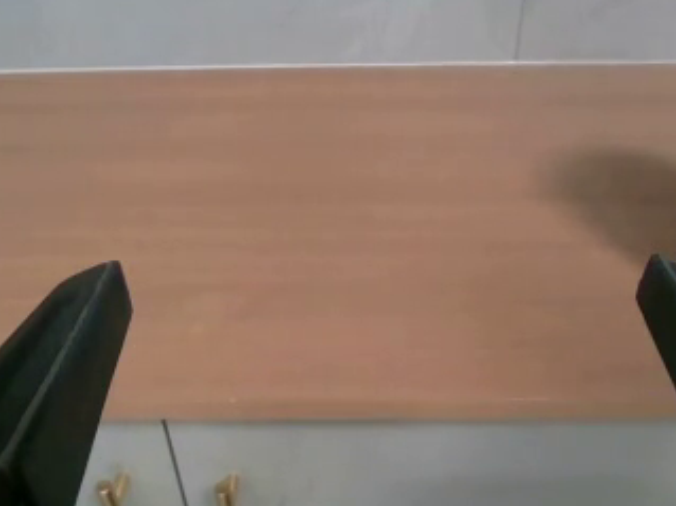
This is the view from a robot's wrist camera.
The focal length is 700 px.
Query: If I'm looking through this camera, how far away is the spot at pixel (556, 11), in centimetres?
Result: 87.7 centimetres
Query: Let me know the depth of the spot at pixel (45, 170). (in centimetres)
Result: 68.1 centimetres
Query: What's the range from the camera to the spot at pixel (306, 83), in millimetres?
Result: 863 millimetres
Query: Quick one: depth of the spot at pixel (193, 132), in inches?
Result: 29.4 inches
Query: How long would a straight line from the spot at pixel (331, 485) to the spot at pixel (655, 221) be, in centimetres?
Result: 34.8 centimetres
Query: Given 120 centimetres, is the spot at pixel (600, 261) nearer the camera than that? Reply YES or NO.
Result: YES
